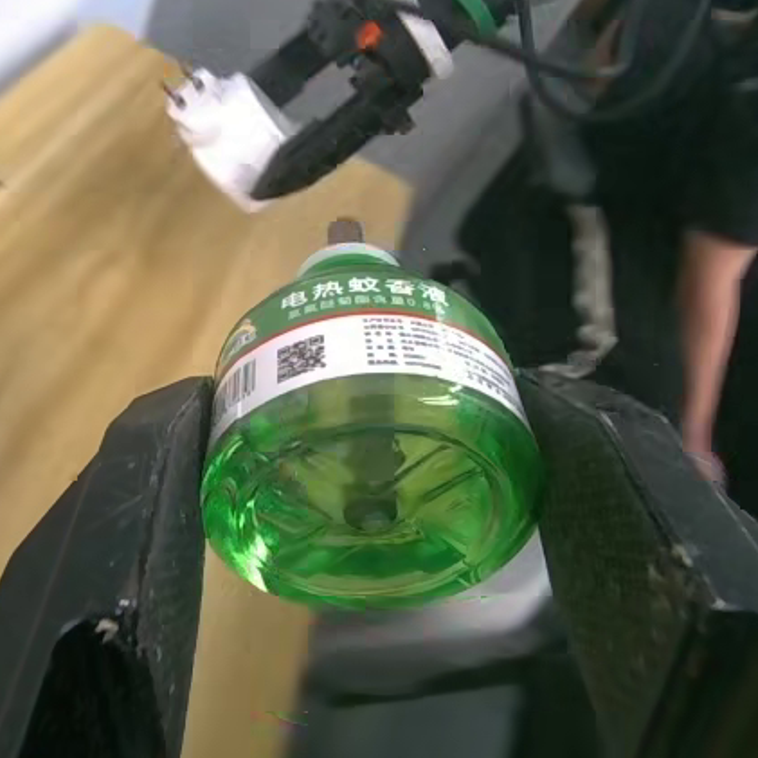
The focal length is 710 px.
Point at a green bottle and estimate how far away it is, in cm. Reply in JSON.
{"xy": [373, 467], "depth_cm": 8.2}
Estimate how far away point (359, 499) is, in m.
0.086
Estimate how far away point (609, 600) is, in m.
0.070
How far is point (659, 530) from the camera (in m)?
0.062
